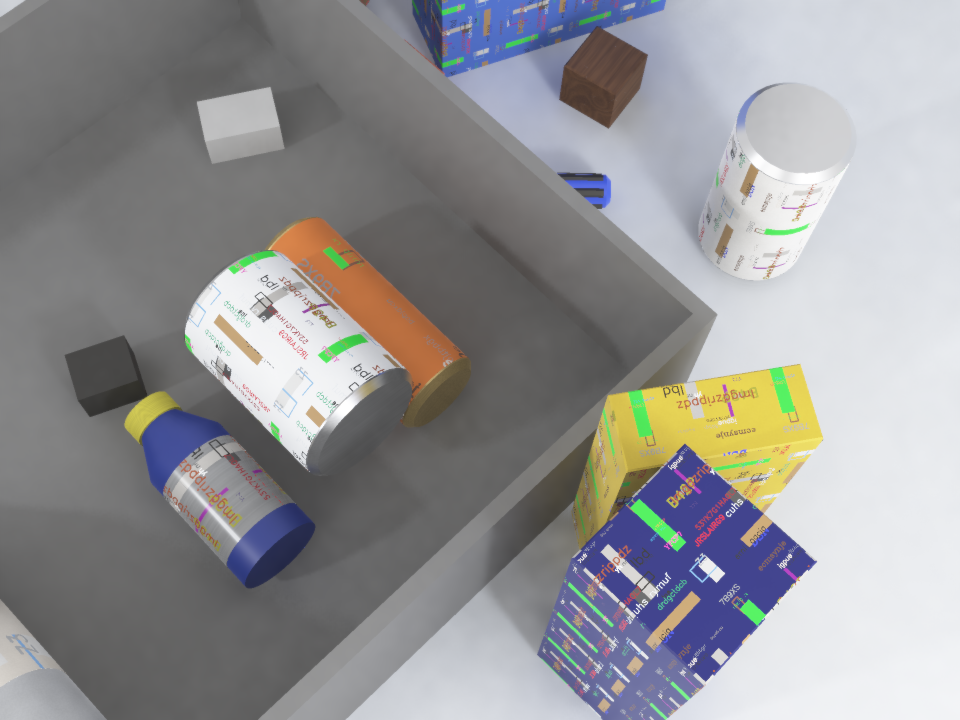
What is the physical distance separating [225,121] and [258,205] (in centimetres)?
5.6

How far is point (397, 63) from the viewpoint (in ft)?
2.341

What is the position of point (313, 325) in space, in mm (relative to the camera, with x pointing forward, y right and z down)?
(655, -86, -18)

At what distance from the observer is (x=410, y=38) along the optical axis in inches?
33.69

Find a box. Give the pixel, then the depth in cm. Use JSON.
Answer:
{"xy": [668, 592], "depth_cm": 49.7}

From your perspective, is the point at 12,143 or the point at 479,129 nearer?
the point at 479,129

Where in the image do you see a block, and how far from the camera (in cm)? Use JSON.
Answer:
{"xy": [106, 376], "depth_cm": 72.1}

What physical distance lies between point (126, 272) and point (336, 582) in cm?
23.6

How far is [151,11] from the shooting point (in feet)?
2.570

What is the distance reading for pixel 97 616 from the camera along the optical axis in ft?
2.273

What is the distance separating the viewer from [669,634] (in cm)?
49.0

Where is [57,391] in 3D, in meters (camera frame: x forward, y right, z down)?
(0.745, -0.248, 0.019)

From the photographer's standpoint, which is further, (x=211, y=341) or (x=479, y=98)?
(x=479, y=98)

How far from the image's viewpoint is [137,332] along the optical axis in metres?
0.761

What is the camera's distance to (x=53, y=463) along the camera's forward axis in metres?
0.727

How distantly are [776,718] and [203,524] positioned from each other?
1.066ft

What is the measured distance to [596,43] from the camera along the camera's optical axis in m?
0.810

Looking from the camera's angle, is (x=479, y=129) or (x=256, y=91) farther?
(x=256, y=91)

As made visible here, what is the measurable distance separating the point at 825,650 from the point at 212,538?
13.38 inches
